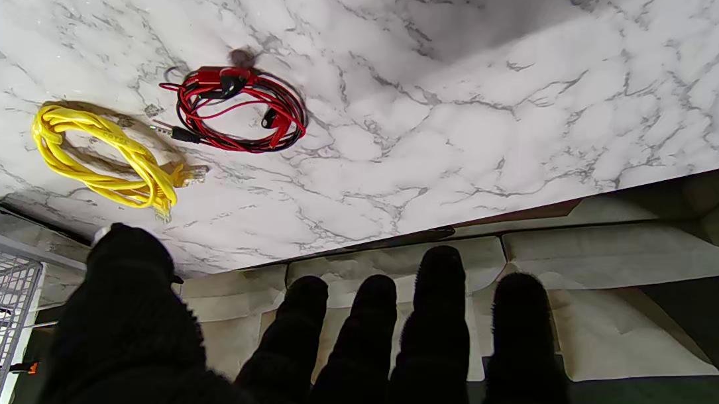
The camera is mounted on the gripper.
What's the depth to the spot at x=152, y=134 (centimetres)? Roughly is fine.
24
Report the depth difference of the spot at x=649, y=327 with respect to the spot at x=586, y=81. Report lengths in centimetres. Roughly is fine.
35
Quick one: depth of the spot at x=193, y=256 (centimetres)? Roughly is fine.
44
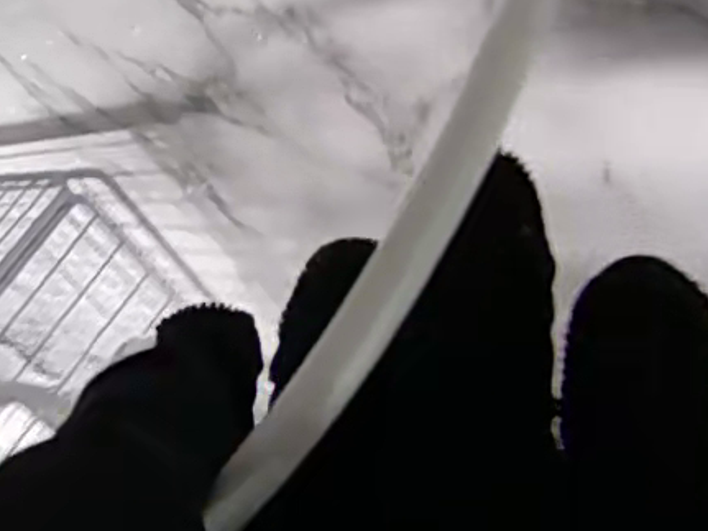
What's the depth to the spot at x=638, y=89 (centimetres)? Roughly is fine.
16
Report the depth difference of the spot at x=132, y=156 with respect to the spot at x=304, y=61. Report lengths in centimetres. Roughly is fine.
8
Quick one: depth of the spot at x=648, y=137 (centimetres)? Roughly is fine.
17
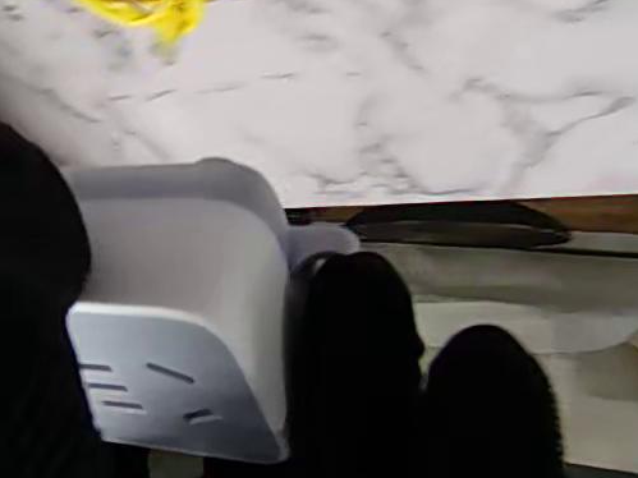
What's the depth to the spot at x=91, y=289 (centimetres)? Roughly is fine.
10
Report the depth difference of the spot at x=169, y=476 with respect to the spot at x=69, y=33. Report lengths in centimetres. Roughly is fine.
35
Quick one: depth of the spot at x=182, y=407 (centimetres)? Roughly is fine.
12
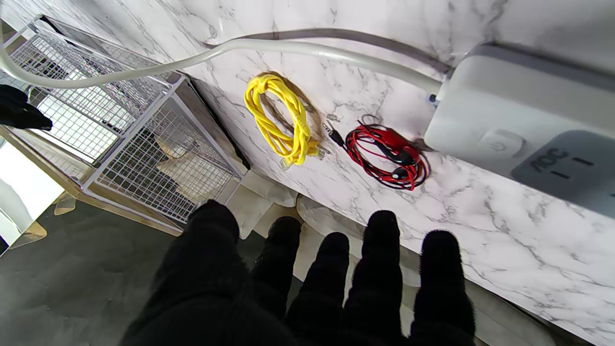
What's the depth to the white power strip at x=519, y=125 (centimetres)? Roughly is fine.
11
Quick one: depth of the spot at x=148, y=216 (centimetres)? Roughly is fine.
37
